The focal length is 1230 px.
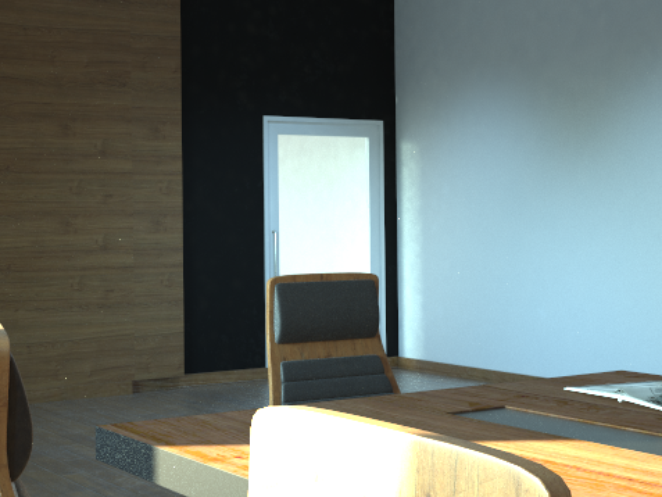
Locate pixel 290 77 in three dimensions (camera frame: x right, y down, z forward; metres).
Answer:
(-0.34, -1.43, 10.21)

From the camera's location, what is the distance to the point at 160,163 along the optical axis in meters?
9.46

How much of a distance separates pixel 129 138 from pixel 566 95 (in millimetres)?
3291

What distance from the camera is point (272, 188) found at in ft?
33.2

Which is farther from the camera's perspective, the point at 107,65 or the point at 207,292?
the point at 207,292

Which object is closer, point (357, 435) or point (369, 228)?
point (357, 435)

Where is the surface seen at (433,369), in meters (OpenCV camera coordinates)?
(0.86, 1.02, 10.38)

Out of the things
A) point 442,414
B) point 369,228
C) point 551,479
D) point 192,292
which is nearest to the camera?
point 551,479

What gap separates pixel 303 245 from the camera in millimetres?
10317

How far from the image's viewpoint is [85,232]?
360 inches

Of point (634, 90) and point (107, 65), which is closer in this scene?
point (634, 90)

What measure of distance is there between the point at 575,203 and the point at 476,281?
128cm

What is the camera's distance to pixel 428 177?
410 inches

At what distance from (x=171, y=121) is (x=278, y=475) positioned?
8597 mm

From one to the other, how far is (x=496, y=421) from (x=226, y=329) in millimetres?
7015

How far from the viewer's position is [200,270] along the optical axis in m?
9.77

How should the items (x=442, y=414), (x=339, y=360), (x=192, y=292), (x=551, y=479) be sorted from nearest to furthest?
(x=551, y=479)
(x=442, y=414)
(x=339, y=360)
(x=192, y=292)

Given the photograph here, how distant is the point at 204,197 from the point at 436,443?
8.97 m

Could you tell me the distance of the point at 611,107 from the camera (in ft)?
28.3

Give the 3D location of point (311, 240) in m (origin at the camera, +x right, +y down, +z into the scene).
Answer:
(-0.16, -0.07, 10.37)

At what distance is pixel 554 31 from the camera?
9093 mm

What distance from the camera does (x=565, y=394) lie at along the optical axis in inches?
134

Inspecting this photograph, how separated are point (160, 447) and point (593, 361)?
657cm
